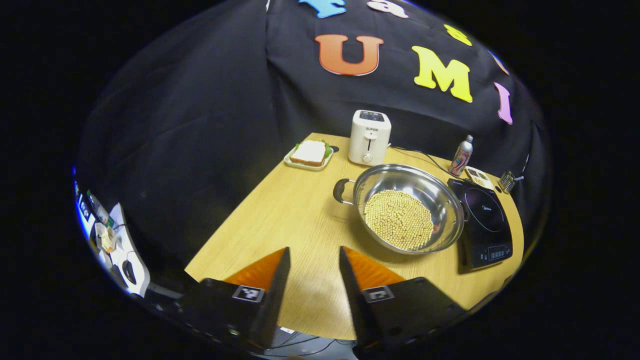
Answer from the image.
Can you tell how far point x=307, y=77 is from the camera? -> 57.6 cm
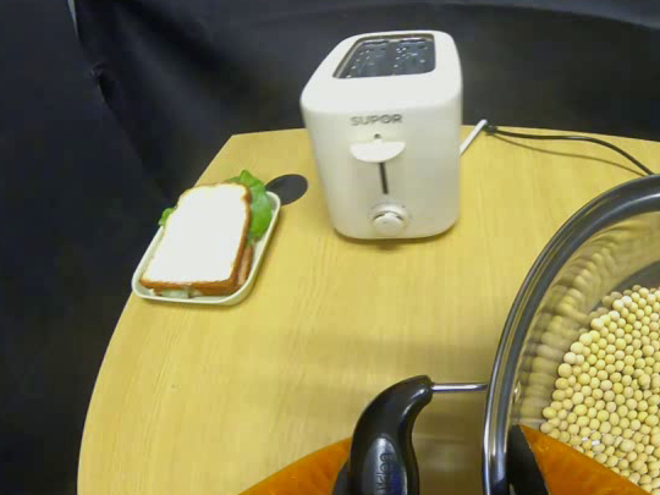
Can you tell how far point x=351, y=478 is from the camera? -> 10.3 cm
